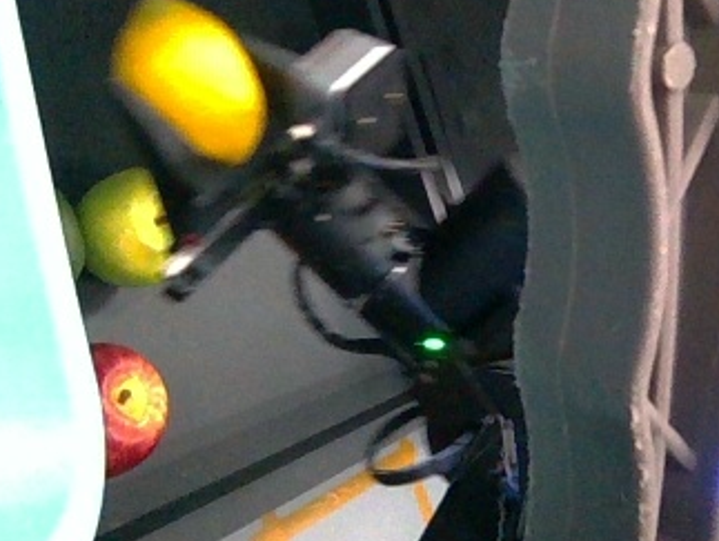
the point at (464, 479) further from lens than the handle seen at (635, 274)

Yes

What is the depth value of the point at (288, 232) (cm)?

Roughly 39.8 centimeters

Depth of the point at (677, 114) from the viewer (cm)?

Roughly 6.0 centimeters

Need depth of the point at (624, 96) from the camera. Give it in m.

Roughly 0.058 meters

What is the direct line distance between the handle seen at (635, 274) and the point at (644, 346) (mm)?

Roughly 5 millimeters

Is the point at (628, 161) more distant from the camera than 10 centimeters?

No

